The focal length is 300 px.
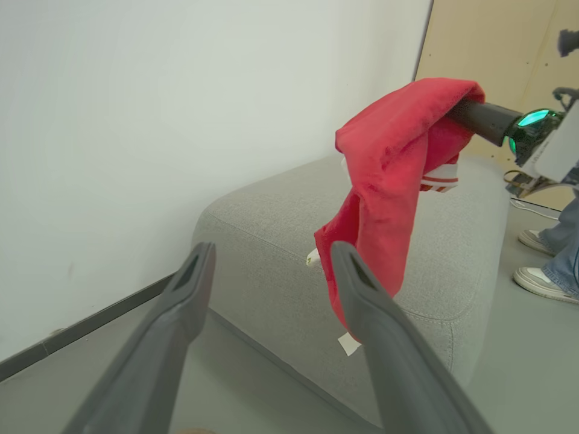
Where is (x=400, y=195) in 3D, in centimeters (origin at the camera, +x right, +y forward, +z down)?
(8.1, 21.6, -1.6)

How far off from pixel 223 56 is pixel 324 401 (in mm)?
869

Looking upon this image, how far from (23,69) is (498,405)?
3.781 feet

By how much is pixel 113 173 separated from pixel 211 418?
0.563m

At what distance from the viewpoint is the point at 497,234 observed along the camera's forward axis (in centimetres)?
65.1

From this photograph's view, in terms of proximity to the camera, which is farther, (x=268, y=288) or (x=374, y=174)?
(x=268, y=288)

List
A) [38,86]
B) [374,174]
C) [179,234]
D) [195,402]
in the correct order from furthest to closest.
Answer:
1. [179,234]
2. [195,402]
3. [38,86]
4. [374,174]

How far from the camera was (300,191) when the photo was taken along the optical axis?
66.0 cm

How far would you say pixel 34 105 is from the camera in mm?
496

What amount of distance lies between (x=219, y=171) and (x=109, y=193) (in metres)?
0.323

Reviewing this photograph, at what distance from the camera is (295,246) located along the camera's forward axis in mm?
505

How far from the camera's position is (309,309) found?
0.475m

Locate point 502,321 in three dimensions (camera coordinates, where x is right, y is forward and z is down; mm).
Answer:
(641, 865, 316)

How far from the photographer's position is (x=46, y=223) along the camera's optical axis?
1.850ft

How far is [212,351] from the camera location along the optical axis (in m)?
0.699

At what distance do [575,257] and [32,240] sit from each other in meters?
1.464

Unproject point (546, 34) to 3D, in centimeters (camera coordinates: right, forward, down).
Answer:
(133.1, 150.1, -94.9)

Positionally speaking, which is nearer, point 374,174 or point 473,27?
point 374,174

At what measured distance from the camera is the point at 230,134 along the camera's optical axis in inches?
34.38

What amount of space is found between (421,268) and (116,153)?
654 mm

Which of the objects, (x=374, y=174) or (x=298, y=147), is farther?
(x=298, y=147)

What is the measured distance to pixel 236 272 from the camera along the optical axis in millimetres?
558

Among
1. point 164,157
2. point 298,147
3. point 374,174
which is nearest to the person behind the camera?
point 374,174
